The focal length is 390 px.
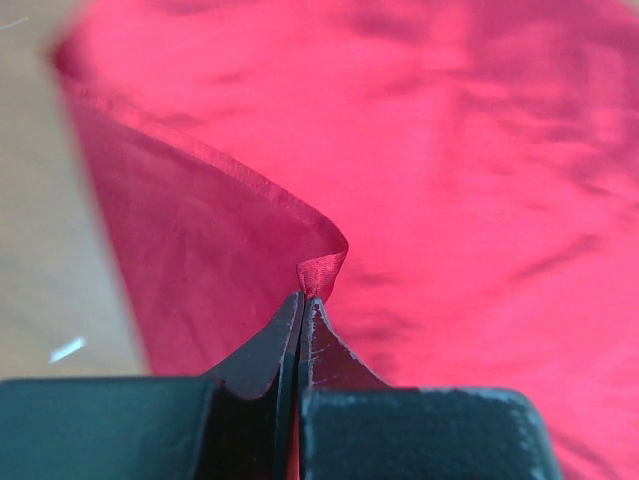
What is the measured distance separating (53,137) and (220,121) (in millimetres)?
97

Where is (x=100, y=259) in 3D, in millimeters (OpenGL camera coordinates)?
(-135, -10, -231)

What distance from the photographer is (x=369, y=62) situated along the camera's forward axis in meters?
0.233

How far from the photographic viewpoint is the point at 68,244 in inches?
9.02

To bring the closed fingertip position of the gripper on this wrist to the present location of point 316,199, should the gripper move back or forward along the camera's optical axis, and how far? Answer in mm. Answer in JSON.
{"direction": "forward", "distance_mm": 89}

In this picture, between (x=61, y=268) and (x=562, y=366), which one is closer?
(x=61, y=268)

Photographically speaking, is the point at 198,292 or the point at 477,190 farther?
the point at 477,190

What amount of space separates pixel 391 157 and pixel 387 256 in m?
0.061

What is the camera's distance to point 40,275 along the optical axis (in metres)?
0.229

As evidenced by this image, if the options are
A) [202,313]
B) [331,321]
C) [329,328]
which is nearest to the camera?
[329,328]

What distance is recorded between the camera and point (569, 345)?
255 mm

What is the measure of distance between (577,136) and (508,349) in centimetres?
14.3

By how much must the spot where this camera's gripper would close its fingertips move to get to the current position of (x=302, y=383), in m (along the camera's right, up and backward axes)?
(0.004, -0.002, 0.074)

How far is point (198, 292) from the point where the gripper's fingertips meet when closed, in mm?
98

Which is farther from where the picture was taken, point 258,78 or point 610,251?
point 610,251

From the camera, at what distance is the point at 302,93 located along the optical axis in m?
0.232

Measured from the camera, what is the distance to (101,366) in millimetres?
235

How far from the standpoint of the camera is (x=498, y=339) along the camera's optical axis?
0.824 ft

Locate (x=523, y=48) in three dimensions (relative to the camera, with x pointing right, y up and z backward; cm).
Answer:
(12.3, 12.1, -23.9)

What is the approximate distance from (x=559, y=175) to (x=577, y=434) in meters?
0.174

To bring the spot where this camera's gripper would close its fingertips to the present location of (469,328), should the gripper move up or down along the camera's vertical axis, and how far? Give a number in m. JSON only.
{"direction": "down", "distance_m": 0.030}

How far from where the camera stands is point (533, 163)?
0.244 meters

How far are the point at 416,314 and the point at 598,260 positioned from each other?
0.413 feet

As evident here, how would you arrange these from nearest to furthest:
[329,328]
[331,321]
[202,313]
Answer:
1. [329,328]
2. [202,313]
3. [331,321]

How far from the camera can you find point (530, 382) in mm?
255

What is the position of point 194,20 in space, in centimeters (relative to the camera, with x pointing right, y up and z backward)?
(-7.7, 13.0, -22.5)

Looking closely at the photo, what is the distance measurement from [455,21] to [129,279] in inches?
9.88
